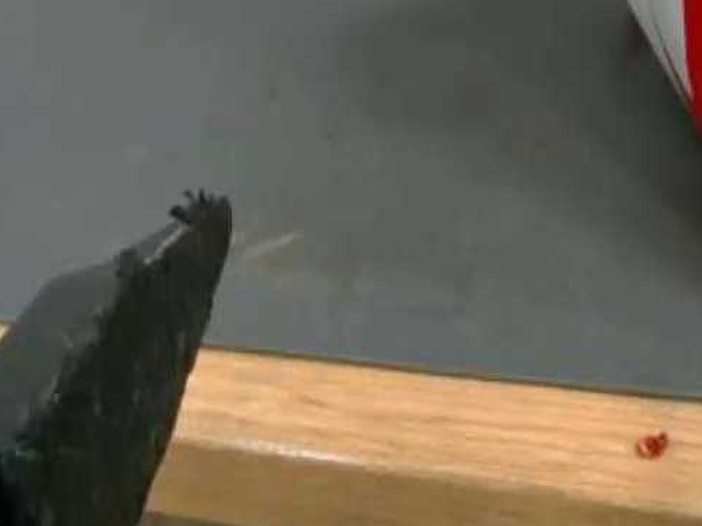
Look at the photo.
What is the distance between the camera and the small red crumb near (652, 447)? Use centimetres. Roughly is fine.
It's about 17 centimetres away.
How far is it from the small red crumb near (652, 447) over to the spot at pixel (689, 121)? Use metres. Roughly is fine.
I'd say 0.17 metres.
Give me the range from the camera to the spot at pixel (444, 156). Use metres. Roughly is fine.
It's roughly 0.29 metres from the lens.
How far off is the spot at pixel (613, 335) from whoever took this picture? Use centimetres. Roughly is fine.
The camera is 20 centimetres from the spot at pixel (613, 335).
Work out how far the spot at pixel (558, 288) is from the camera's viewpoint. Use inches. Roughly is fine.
I'd estimate 9 inches.
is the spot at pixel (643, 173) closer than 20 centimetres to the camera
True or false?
false
